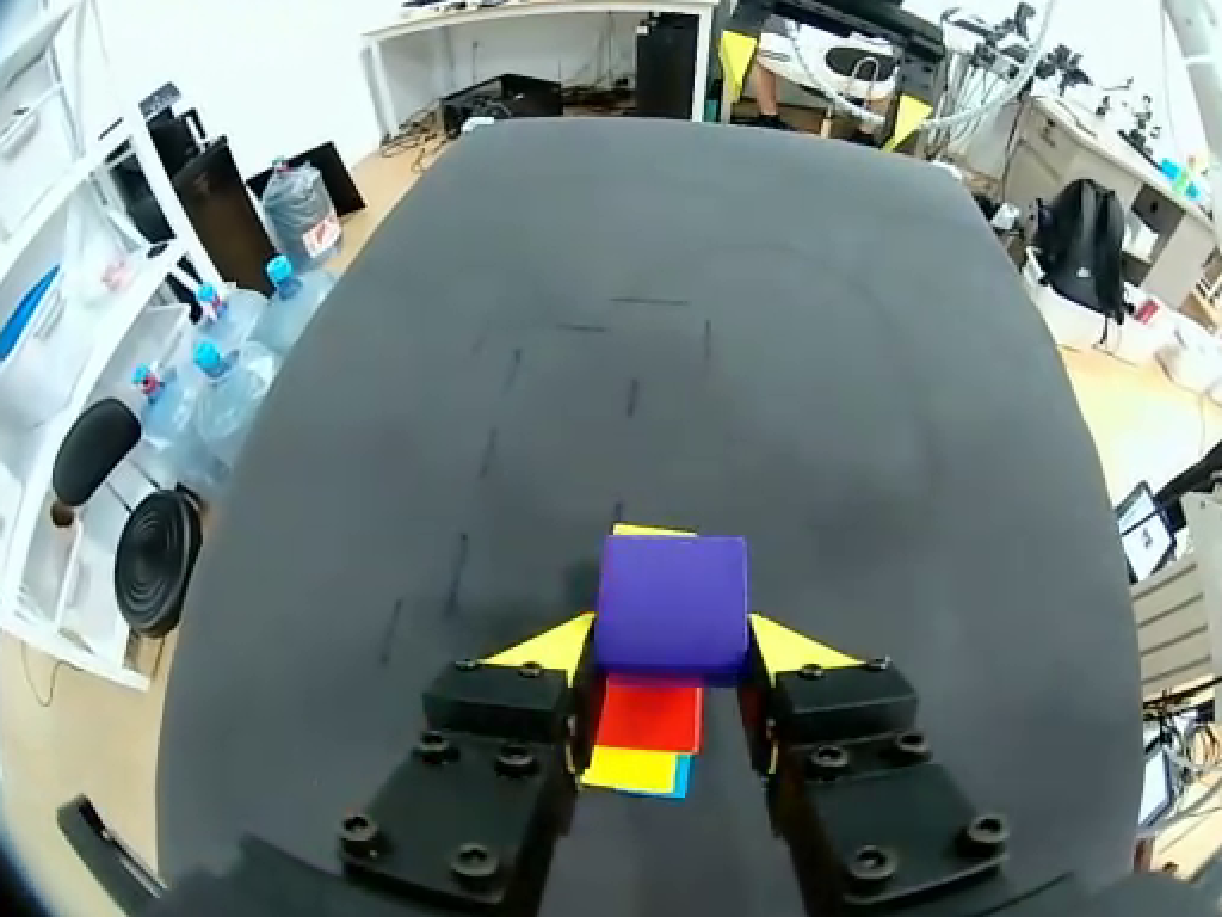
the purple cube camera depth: 0.099 metres
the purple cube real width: 0.032 metres
